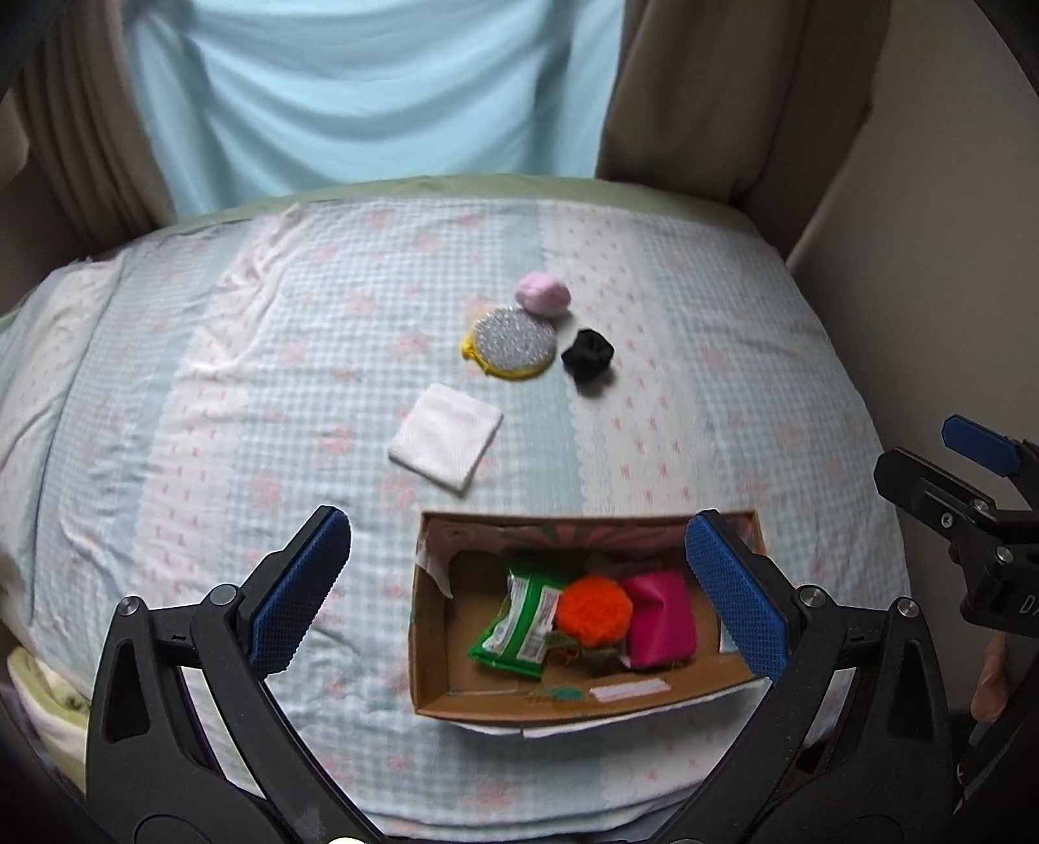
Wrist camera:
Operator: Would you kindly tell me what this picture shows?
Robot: A gripper with blue pads is held over a patterned sheet, where an open box of colourful items sits near a few small loose objects.
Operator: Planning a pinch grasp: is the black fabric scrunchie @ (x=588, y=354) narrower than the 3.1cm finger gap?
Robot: No
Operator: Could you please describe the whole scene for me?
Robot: A surface covered with a pale blue and white patterned sheet has a folded white cloth, a silver and yellow round item, a pink fluffy ball and a black bunched item lying on it. Closer to the camera, between two gripper fingers, is an open cardboard box holding a green packet, an orange pompom and a bright pink item. Light blue fabric and brown curtains hang in the background.
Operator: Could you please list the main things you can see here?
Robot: Cardboard box, green packet, orange pompom, bright pink item, folded white cloth, silver and yellow round item, pink fluffy ball, black bunched item, patterned sheet, curtains, gripper
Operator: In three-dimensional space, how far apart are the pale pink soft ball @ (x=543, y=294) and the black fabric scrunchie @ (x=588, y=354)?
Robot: 10.2cm
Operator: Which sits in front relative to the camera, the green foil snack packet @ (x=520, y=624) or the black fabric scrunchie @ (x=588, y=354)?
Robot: The green foil snack packet
